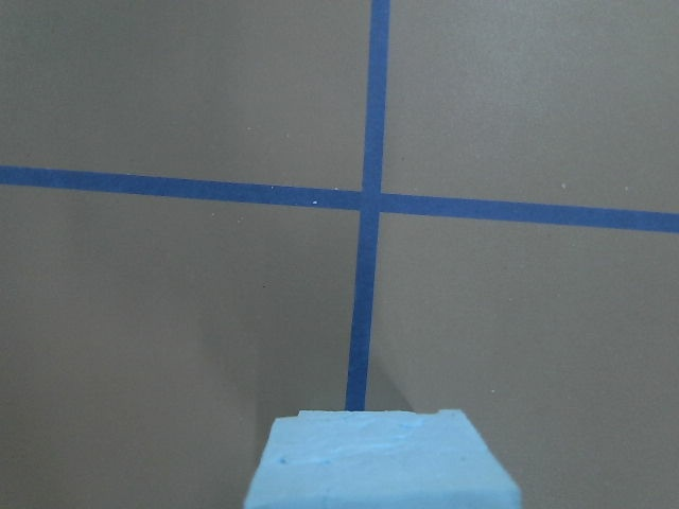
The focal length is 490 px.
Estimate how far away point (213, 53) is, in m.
0.259
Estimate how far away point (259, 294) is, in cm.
25.2
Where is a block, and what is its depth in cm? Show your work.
Pixel: (333, 460)
Opposite edges: (261, 459), (495, 459)
Size in the image = 495 − 261 = 234 px
Actual size ≈ 7.3 cm
Distance = focal length × actual size / size in the image = 490 × 7.3 / 234 = 15.3 cm
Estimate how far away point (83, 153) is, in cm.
25.7
